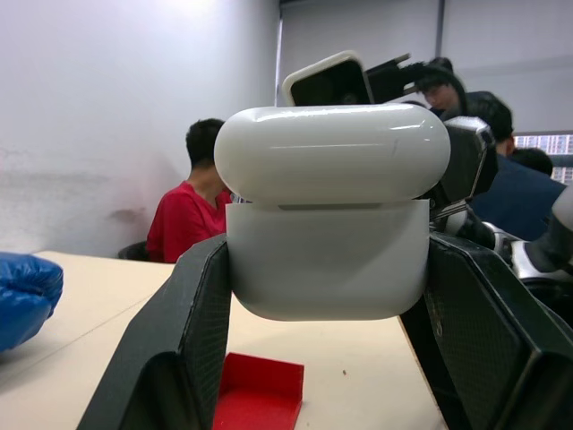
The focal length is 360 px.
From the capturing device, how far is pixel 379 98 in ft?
0.676

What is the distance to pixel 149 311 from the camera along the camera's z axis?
65 millimetres

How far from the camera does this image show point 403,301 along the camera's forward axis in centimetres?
8.4

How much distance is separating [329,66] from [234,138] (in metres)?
0.138

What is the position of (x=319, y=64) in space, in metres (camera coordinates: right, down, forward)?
(0.021, -0.087, 0.198)

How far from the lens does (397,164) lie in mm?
75

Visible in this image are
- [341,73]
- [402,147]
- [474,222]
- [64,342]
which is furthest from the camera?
[64,342]

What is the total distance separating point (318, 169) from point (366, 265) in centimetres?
2.6

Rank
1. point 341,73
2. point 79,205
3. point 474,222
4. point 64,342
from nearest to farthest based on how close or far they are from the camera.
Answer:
point 341,73, point 474,222, point 64,342, point 79,205

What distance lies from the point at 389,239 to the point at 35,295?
41.1 centimetres

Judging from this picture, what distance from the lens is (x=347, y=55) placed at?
0.635ft

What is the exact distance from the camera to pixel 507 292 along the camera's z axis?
0.213 feet

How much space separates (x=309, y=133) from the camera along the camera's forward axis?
0.251ft

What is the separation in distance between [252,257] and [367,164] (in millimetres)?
35

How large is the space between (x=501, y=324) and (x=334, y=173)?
0.139 feet

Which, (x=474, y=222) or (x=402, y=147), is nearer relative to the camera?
(x=402, y=147)

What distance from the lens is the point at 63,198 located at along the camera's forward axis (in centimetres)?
91.9

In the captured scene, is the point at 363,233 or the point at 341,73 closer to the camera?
the point at 363,233

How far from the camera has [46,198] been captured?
87.9cm

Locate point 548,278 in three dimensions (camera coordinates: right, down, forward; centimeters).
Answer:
(23.7, 5.2, 31.0)

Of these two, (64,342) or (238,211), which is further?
(64,342)

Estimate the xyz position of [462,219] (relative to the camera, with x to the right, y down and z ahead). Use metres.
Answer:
(0.149, 0.000, 0.291)

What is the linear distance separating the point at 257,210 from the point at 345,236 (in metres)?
0.022
